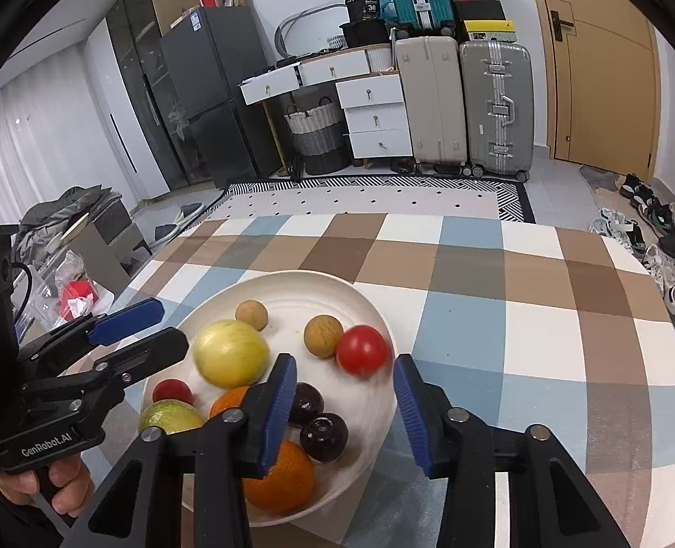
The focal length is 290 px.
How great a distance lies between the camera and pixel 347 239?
0.33 meters

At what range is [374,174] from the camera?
1.73m

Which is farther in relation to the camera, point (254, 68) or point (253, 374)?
point (254, 68)

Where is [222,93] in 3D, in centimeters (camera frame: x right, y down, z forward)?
(-83.9, -132.5, 163.5)

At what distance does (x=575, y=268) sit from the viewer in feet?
0.70

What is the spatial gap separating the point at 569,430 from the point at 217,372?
249mm

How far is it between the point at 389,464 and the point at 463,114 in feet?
5.28

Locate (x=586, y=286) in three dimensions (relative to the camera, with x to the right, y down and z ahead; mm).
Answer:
(239, 7, 195)

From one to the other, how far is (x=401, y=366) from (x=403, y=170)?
173.6cm

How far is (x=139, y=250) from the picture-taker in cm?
163.1

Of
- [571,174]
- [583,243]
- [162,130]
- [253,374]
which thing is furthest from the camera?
[162,130]

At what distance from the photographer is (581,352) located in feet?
0.51

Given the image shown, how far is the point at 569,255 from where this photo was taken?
0.23m

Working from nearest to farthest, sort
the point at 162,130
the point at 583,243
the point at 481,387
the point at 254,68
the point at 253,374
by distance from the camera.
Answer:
the point at 481,387 → the point at 253,374 → the point at 583,243 → the point at 254,68 → the point at 162,130

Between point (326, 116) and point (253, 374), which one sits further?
point (326, 116)

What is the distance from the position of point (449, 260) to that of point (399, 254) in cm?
5.3

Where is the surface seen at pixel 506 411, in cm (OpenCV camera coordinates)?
(11.2, 9.0, 14.7)

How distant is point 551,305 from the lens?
0.20 meters

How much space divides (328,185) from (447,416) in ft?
5.89

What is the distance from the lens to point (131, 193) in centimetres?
292.9

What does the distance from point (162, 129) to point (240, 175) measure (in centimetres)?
116.2

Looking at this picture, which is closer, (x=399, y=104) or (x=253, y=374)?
(x=253, y=374)

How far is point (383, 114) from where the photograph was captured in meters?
1.45
